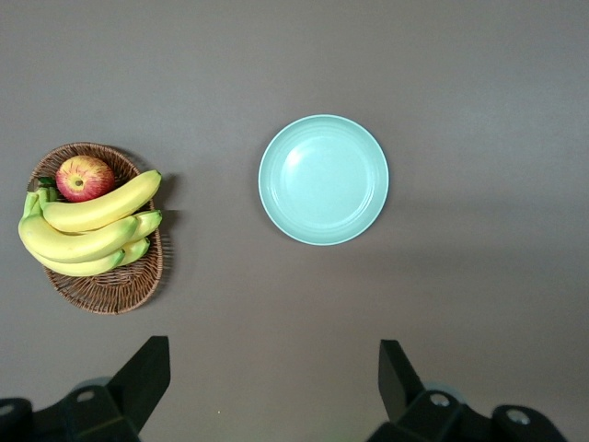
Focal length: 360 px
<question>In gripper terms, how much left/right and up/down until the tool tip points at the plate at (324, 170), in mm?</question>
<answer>Move 52 millimeters to the right and 112 millimeters up to align with the plate at (324, 170).</answer>
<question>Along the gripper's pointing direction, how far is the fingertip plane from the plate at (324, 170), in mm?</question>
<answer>About 409 millimeters along the axis.</answer>
